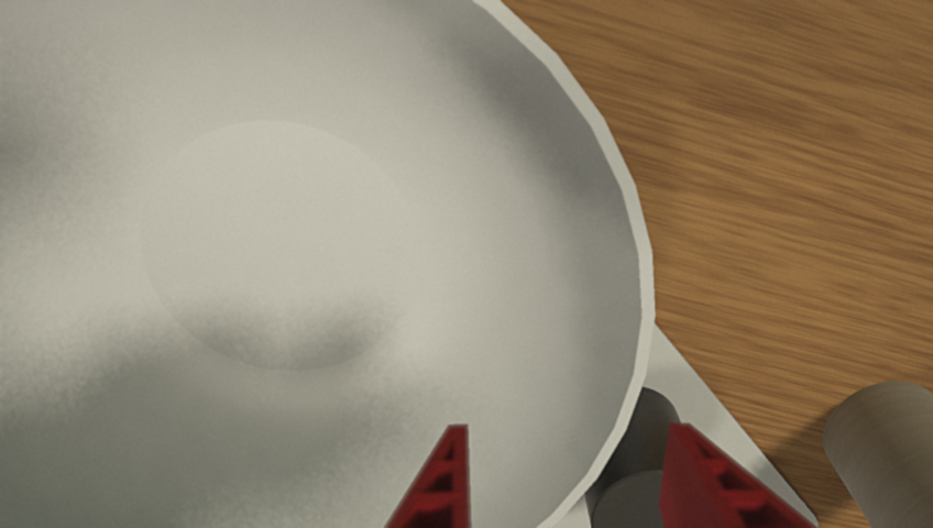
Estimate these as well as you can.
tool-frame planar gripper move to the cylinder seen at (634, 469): Right by 3.1 cm, then down by 6.3 cm.
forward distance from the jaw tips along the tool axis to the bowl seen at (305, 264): 10.7 cm.
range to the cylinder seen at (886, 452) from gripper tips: 15.5 cm.
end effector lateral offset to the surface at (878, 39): Right by 9.3 cm.
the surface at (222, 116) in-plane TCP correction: Left by 7.8 cm, then up by 2.6 cm.
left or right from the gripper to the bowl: Left.
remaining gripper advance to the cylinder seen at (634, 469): 7.3 cm.
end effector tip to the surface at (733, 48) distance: 13.3 cm.
